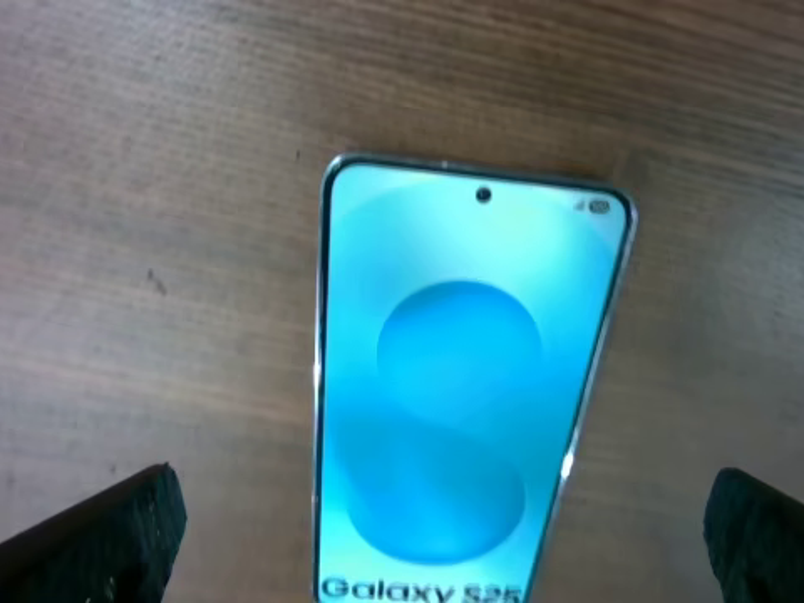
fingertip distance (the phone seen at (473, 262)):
5.5 centimeters
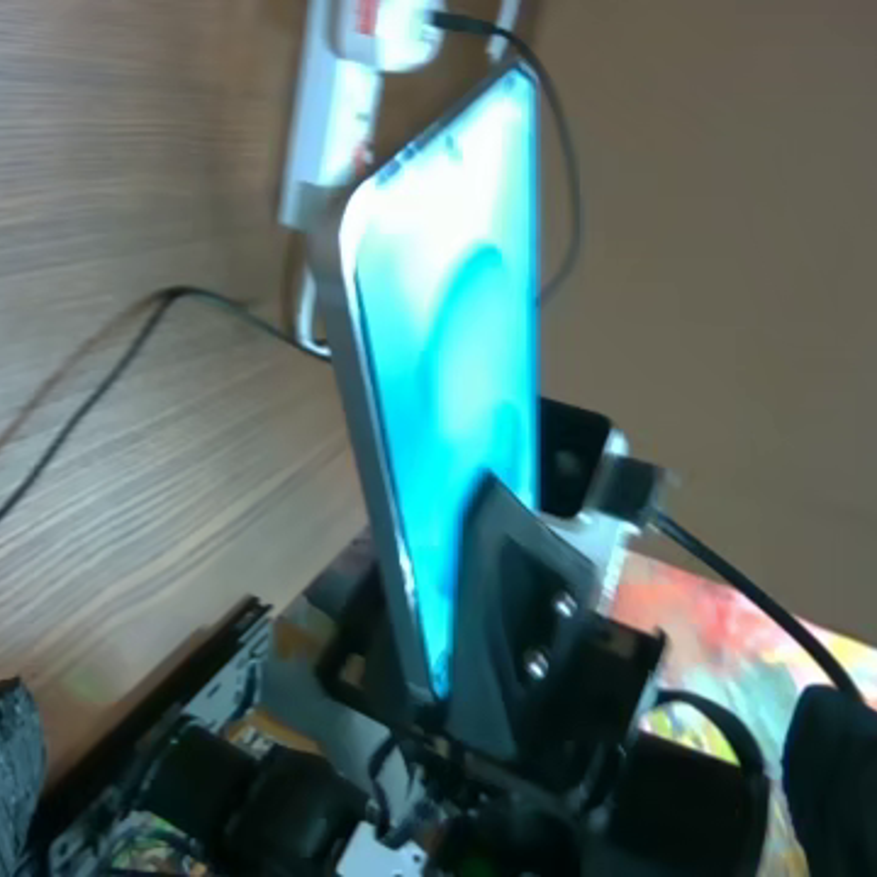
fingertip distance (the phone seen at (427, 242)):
8.0 centimeters
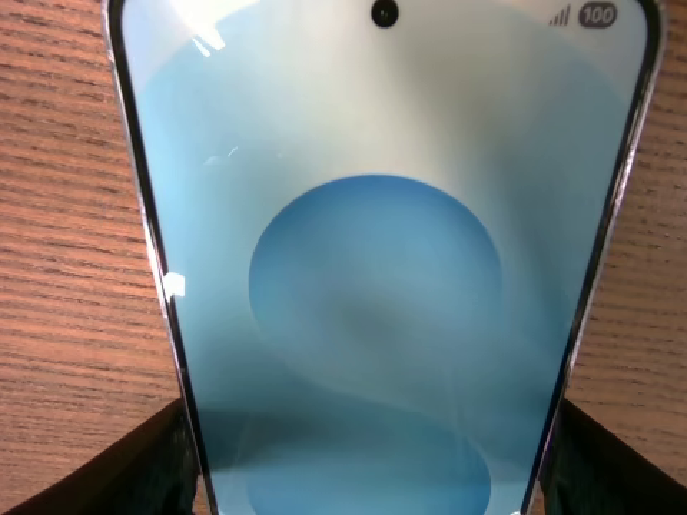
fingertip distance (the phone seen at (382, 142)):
5.9 centimeters
